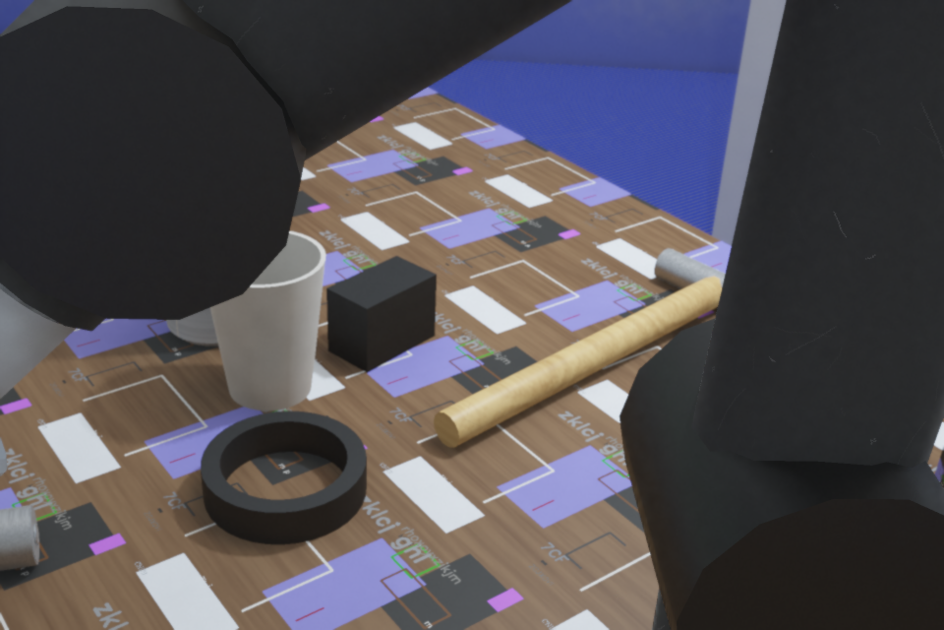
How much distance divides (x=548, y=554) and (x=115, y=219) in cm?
38.4

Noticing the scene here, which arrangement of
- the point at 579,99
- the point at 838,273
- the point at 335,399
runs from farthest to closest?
the point at 579,99 > the point at 335,399 > the point at 838,273

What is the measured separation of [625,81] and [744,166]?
1.37m

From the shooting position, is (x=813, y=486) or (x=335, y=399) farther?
(x=335, y=399)

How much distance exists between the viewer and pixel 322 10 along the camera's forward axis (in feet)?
1.06

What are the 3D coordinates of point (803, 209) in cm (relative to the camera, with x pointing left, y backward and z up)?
(-9.5, -32.9, 3.0)

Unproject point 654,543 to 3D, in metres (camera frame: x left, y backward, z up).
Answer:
(-0.063, -0.398, -0.079)

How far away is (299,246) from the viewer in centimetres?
77.5

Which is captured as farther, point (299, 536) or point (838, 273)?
point (299, 536)

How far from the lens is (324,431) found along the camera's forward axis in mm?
719

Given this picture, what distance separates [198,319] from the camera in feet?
2.69

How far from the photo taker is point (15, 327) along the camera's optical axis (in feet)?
1.24

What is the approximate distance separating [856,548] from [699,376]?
0.09 metres

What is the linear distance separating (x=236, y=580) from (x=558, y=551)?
18.3 cm

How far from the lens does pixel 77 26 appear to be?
0.32 metres

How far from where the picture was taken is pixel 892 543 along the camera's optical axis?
354mm

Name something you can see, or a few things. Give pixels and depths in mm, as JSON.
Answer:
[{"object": "hammer", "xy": [587, 351], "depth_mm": 809}]

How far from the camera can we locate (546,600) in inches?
24.83
